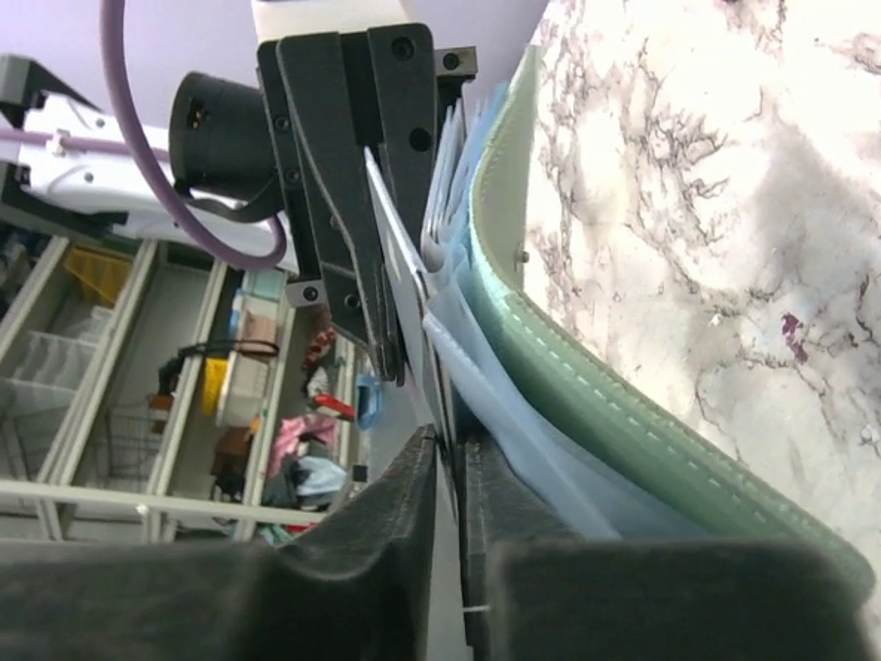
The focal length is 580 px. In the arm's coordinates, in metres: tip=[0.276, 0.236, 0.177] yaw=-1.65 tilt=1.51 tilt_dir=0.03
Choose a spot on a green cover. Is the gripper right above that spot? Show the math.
Green cover: at (572, 389)
Going straight down, the gripper lands at: (874, 515)
Offset right in the image ~ 0.046 m (as if seen from straight overhead; perspective puts the point's pixel left of the landing spot)
Offset up in the image ~ -0.009 m (as if seen from straight overhead; perspective puts the point's pixel above the landing spot)
Image right, in the arm's axes = (cos(yaw), sin(yaw)) = (cos(-1.65), sin(-1.65)) = (-0.079, -0.997)
Image up, in the arm's axes = (-sin(yaw), cos(yaw)) = (0.997, -0.079)
Move = offset right * image right + offset up * image up = 0.046 * (-0.079, -0.997) + (-0.009) * (0.997, -0.079) = (-0.013, -0.045) m
New position = tip + move = (0.276, 0.236) + (-0.013, -0.045) = (0.263, 0.191) m
Length of the move = sqrt((-0.013)**2 + (-0.045)**2) = 0.047 m
Lined up (within 0.02 m)? 0.047 >= 0.02, so no
